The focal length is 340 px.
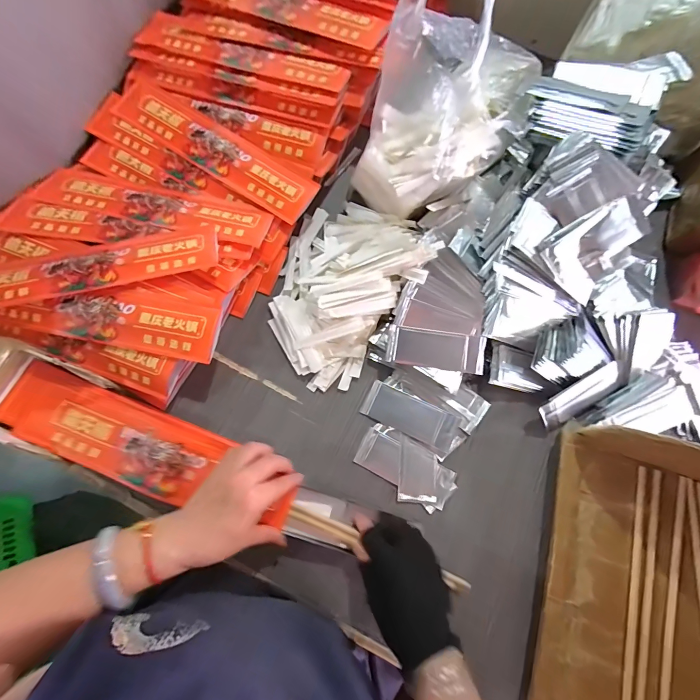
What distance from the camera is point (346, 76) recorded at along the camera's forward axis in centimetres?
47.6

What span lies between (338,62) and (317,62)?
2.9 centimetres

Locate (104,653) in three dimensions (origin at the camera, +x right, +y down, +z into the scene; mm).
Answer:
(-152, 187, 209)

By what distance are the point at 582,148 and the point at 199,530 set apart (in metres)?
0.561

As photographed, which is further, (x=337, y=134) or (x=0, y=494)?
(x=0, y=494)

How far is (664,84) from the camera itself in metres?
0.409

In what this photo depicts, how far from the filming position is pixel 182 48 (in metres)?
0.510

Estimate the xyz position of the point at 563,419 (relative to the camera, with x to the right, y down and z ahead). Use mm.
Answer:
(278, 90, 441)

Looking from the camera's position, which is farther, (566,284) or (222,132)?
(222,132)

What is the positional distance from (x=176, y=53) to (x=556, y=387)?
729mm

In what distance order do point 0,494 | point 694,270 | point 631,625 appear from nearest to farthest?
point 631,625 < point 694,270 < point 0,494

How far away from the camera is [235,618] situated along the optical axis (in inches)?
10.29

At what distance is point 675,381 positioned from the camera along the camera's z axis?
426 millimetres

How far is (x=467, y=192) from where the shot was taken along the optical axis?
1.580 ft

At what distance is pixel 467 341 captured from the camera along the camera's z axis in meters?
0.433

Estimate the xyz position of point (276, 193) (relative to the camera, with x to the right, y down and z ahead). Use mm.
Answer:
(-105, -223, 484)

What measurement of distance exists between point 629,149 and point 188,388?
0.609 m

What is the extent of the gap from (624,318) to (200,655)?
548 millimetres

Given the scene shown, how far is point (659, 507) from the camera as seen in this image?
0.411 m

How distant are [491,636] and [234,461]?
36.1 centimetres

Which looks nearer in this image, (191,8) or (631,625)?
(631,625)

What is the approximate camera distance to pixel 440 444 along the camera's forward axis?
1.414ft

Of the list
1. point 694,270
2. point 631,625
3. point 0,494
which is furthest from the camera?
point 0,494
